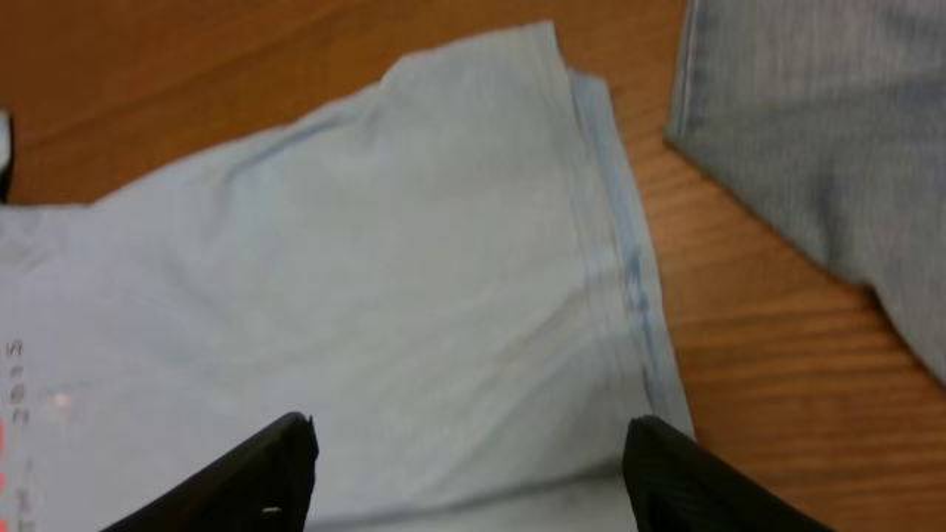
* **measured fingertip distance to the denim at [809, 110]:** 21.0 centimetres
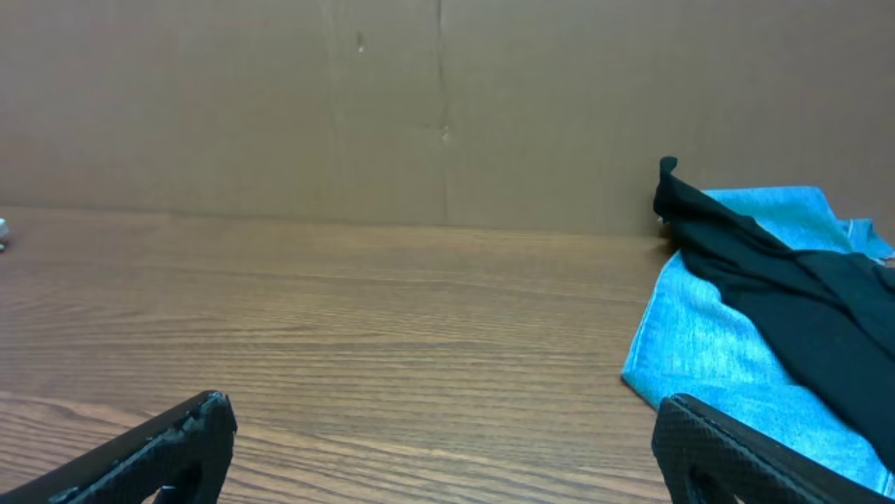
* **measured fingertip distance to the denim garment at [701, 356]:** 35.1 centimetres
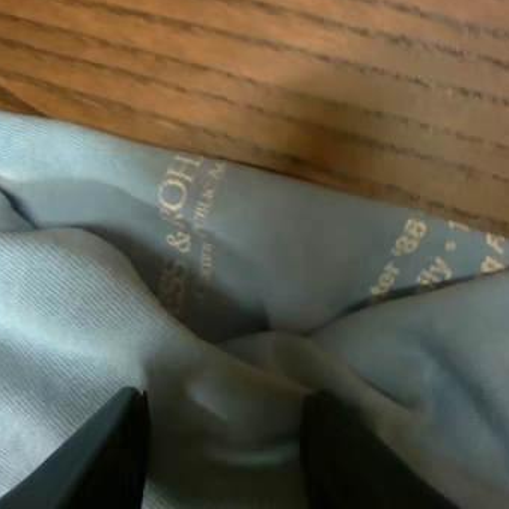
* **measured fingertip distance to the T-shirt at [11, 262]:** 5.6 centimetres
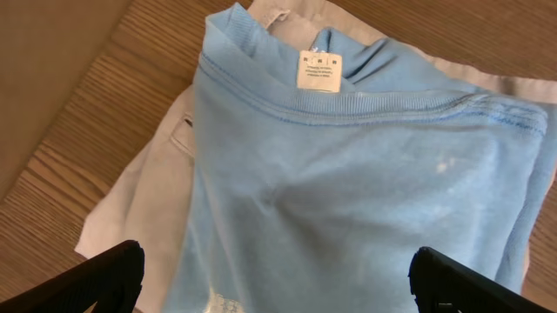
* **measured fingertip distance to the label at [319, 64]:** 12.3 centimetres
